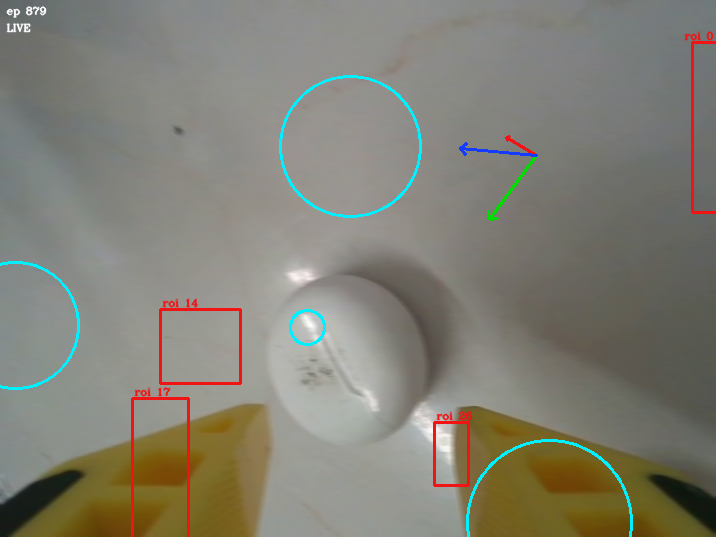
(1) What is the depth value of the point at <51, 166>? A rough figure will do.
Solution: 21 centimetres
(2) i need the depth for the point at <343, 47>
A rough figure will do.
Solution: 13 centimetres
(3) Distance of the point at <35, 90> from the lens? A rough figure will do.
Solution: 21 centimetres
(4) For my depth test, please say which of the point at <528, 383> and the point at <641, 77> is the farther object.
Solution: The point at <528, 383>
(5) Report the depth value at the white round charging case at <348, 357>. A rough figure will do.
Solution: 12 centimetres
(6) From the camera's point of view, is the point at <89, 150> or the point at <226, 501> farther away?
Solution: The point at <89, 150>
